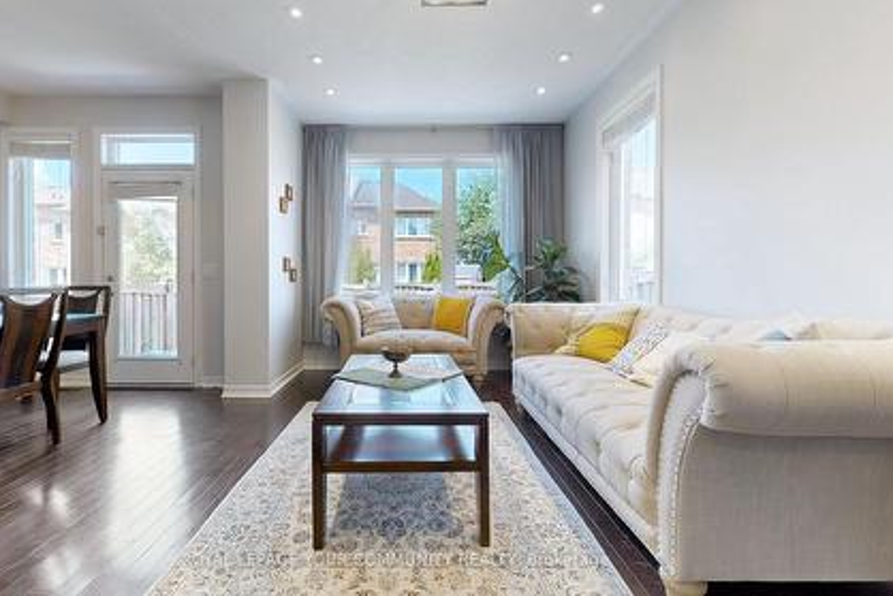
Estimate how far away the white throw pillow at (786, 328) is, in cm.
204.2
